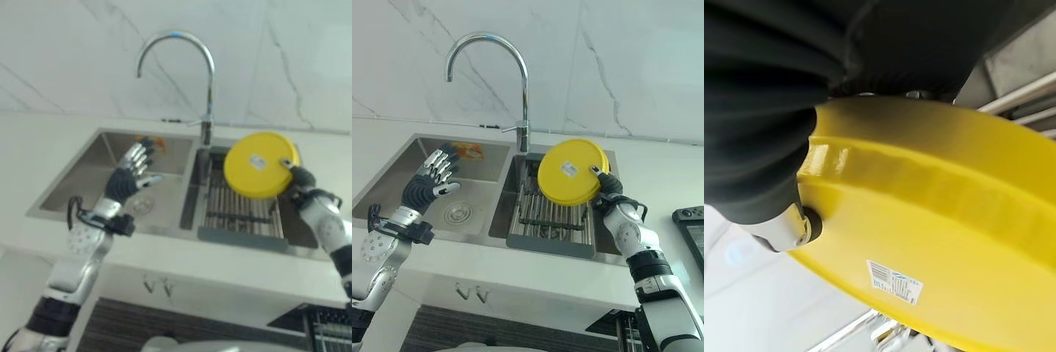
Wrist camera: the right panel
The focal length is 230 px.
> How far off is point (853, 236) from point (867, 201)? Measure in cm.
~4 cm.
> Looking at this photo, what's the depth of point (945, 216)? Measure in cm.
~7 cm.
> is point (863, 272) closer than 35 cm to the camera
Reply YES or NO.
YES.
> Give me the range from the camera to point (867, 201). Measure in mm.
~99 mm.
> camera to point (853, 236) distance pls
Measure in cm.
~13 cm.
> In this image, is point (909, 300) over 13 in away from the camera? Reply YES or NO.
NO.
